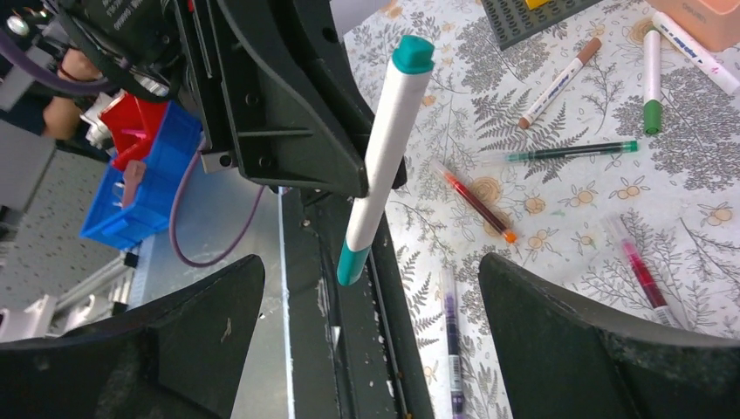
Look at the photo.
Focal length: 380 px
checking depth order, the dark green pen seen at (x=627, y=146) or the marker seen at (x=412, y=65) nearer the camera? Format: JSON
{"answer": "marker"}

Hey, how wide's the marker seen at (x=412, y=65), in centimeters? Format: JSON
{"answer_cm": 1.2}

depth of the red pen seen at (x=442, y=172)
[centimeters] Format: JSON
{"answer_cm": 43.5}

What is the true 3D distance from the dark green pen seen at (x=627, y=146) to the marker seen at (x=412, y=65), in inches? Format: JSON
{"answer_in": 12.5}

